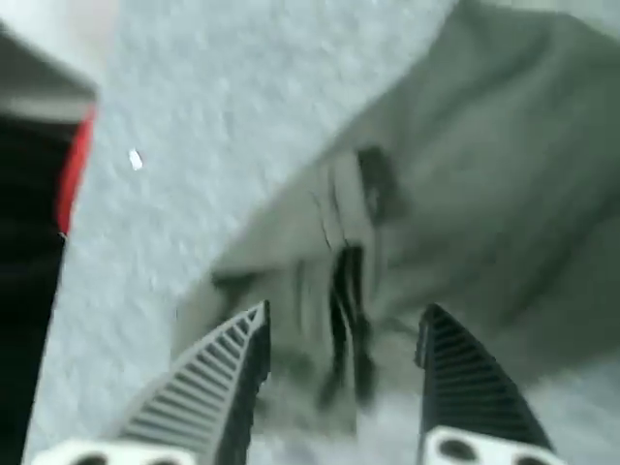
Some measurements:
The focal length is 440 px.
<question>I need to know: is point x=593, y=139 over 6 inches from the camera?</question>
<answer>yes</answer>
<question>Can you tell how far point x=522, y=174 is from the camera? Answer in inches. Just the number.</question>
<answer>7.6</answer>
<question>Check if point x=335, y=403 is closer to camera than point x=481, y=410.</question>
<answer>no</answer>
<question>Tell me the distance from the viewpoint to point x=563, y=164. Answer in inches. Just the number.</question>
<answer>7.3</answer>
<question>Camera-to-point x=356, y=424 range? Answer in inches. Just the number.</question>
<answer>8.5</answer>
